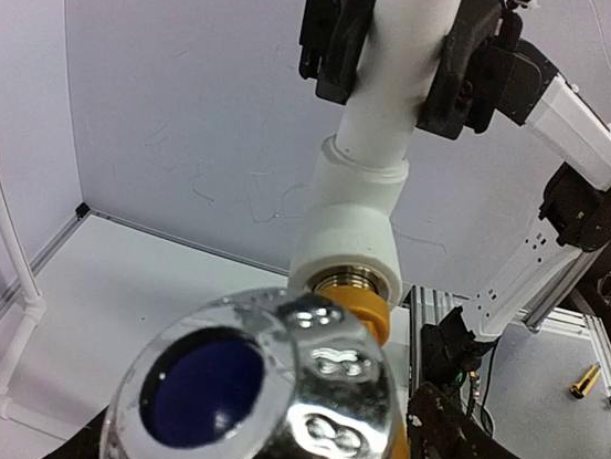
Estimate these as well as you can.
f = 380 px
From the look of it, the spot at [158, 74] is 54.8 cm from the camera.
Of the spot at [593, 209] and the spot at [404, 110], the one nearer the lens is the spot at [404, 110].
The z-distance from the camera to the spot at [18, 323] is 49.8 cm.
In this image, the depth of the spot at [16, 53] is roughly 41.9 cm.
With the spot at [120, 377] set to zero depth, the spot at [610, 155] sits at -20.7 cm.
